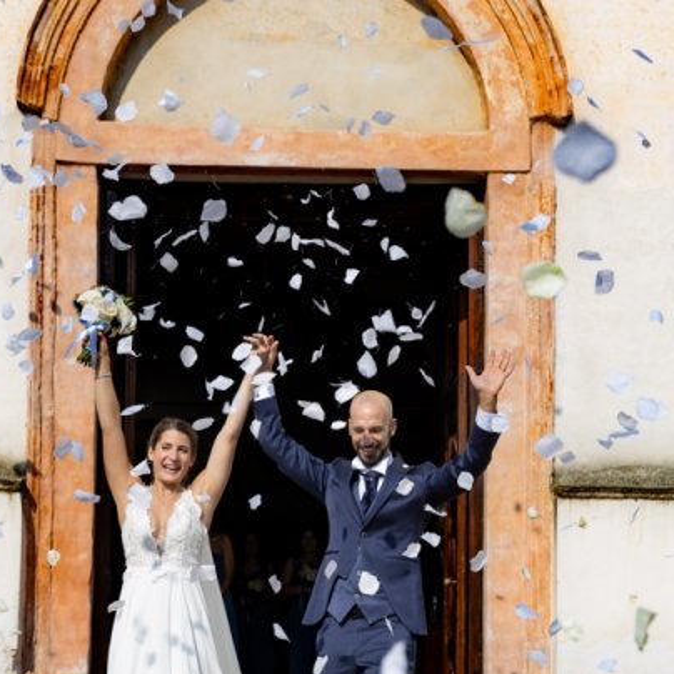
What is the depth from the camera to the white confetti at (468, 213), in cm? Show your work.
Edge pixels: (465, 189), (465, 239)
Actual size across the view ≈ 27.9 cm
Size in the image = 239 − 189 = 50 px
Focal length ≈ 1530 px
Depth = focal length × actual size / size in the image = 1530 × 27.9 / 50 = 853.7 cm
